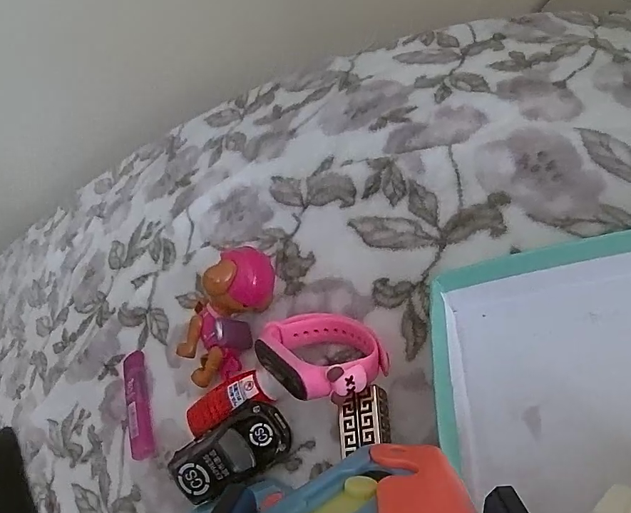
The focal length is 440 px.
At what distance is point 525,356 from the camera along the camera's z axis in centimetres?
17.7

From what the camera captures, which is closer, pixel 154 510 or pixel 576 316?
pixel 576 316

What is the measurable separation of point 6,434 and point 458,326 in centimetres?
18.9

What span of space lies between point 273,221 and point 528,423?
21.1cm

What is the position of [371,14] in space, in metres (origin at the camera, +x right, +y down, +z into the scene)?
(0.047, -0.250, 0.396)

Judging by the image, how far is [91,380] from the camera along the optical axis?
1.096 ft

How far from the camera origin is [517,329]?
185mm

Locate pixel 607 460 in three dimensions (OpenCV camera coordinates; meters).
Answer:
(0.119, 0.076, 0.134)

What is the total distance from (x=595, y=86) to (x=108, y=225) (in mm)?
486

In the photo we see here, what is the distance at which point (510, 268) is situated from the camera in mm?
181

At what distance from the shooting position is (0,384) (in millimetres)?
465

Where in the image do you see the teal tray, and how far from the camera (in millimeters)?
(447, 373), 170 millimeters

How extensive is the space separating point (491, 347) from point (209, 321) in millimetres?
159

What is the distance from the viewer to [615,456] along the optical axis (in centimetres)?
13.3

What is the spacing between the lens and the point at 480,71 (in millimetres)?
304

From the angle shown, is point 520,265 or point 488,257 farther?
point 488,257

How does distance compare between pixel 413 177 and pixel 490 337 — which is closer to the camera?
pixel 490 337

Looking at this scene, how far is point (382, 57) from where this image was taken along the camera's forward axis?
0.374 meters
